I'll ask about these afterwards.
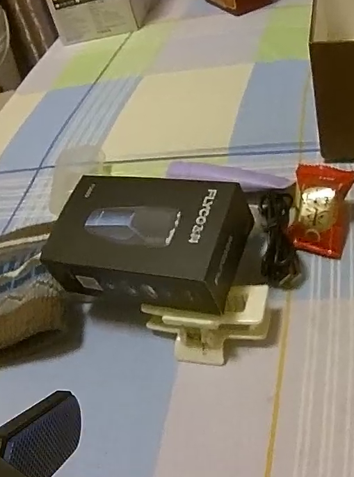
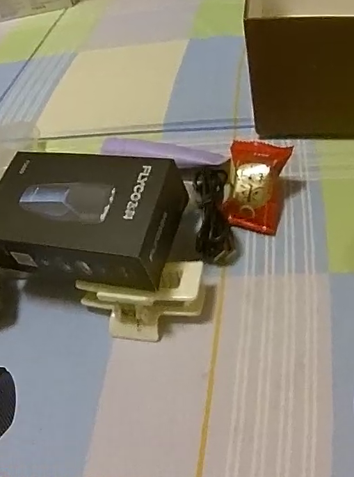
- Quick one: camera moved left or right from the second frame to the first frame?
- left
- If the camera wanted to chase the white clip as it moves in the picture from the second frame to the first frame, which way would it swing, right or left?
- right
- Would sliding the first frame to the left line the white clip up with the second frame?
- yes
